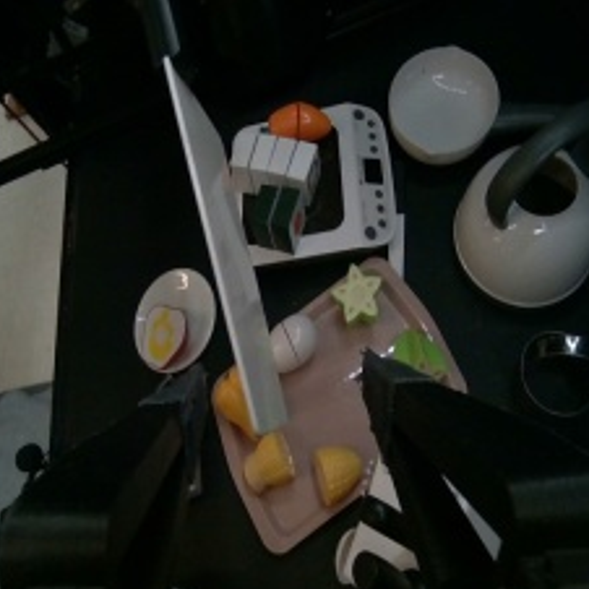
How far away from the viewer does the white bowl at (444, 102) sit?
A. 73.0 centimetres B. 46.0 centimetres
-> B.
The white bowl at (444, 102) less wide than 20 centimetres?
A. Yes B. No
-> A.
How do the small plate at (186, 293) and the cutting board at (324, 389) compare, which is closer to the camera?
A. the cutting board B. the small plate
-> A.
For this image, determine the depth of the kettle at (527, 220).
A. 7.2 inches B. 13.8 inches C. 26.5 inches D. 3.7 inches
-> B.
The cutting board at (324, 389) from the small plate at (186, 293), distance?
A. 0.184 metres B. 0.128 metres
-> A.
